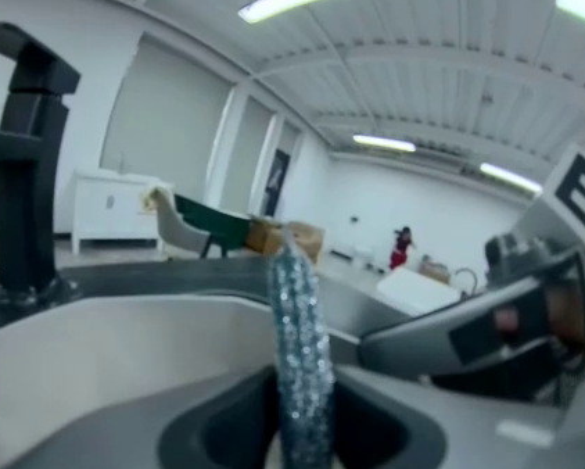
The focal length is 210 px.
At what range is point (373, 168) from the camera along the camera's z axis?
4.512 meters

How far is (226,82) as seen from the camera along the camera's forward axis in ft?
9.172

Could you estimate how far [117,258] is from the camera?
5.614 ft

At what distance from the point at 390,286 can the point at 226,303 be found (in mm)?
1359

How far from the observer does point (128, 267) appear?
20.6 cm

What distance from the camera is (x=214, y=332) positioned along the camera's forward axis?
14.8cm

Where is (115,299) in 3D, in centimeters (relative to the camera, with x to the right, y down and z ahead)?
(-13.5, 4.5, 12.6)

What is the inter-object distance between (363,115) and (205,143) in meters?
2.721

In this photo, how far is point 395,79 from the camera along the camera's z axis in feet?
7.480

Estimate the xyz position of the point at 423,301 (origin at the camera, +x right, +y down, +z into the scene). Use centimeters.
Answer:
(85.2, 41.8, 116.7)

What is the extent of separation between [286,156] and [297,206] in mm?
1084

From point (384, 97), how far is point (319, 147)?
6.640ft

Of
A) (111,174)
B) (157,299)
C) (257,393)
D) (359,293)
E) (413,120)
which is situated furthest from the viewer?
(413,120)

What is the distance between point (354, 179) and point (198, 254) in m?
4.322

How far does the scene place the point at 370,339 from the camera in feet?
0.351

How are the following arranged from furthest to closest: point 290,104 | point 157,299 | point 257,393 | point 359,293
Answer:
point 290,104 → point 359,293 → point 157,299 → point 257,393

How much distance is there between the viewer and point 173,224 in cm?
101.4

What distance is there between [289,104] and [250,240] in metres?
2.483

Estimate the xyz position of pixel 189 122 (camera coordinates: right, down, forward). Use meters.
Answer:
(-1.381, -1.537, 2.560)

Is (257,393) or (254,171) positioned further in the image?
(254,171)

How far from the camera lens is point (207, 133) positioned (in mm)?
2832

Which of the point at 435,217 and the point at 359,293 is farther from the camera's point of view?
the point at 435,217

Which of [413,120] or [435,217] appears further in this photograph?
[435,217]
